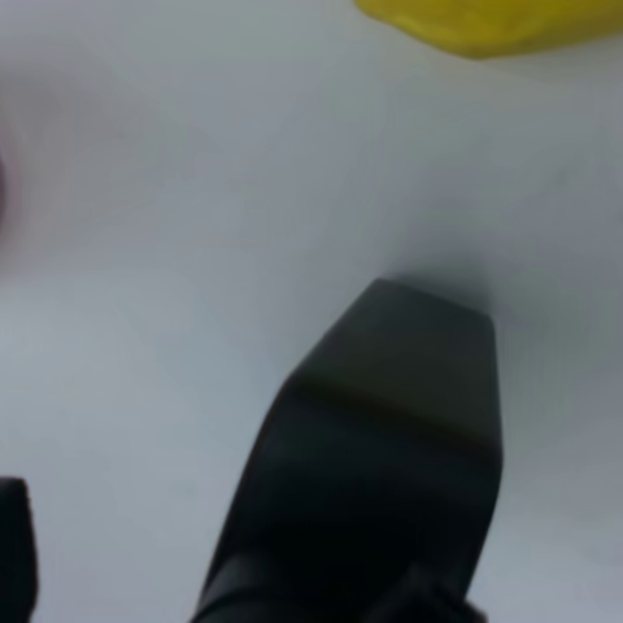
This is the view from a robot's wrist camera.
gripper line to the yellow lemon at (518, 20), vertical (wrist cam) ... 7 centimetres up.
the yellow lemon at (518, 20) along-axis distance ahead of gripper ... 5 centimetres.
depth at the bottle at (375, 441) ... 11 centimetres.
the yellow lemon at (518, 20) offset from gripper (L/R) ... 3 centimetres right.
